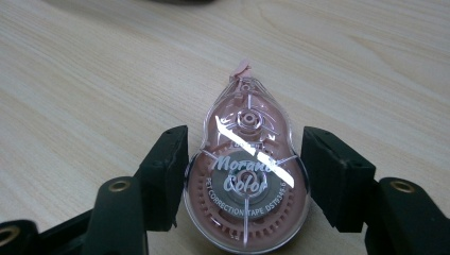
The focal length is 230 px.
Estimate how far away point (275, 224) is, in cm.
7.7
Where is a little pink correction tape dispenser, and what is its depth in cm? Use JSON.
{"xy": [247, 197], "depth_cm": 7.8}
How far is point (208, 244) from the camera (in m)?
0.099
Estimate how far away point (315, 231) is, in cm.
10.0
